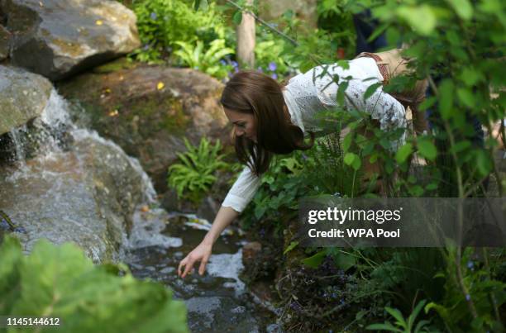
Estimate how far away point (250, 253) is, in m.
4.371
